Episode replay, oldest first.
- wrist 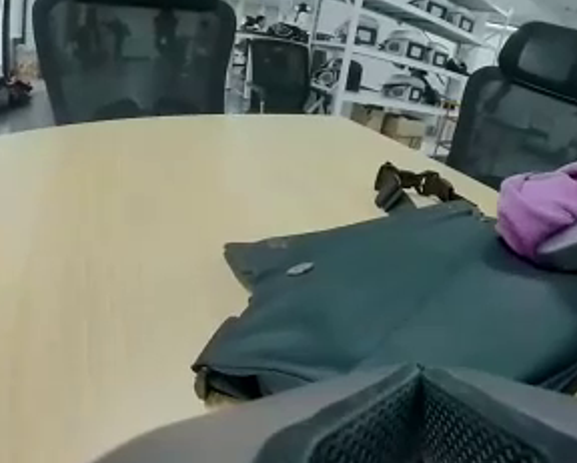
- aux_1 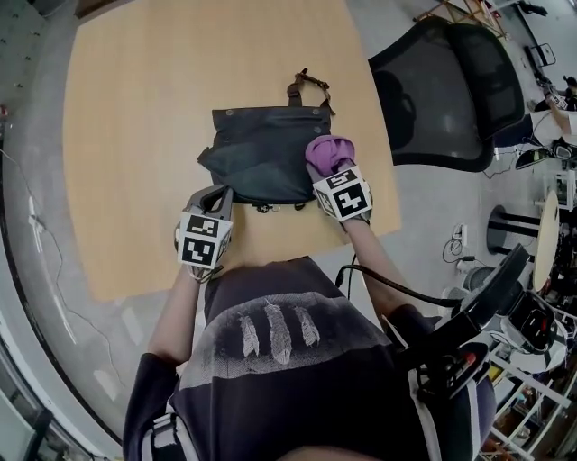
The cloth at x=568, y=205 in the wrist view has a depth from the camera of 0.142m.
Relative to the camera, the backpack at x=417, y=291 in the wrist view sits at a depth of 0.165m.
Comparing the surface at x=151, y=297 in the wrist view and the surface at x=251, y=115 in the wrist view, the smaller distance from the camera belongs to the surface at x=151, y=297 in the wrist view.
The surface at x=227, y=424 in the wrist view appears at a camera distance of 0.080m.
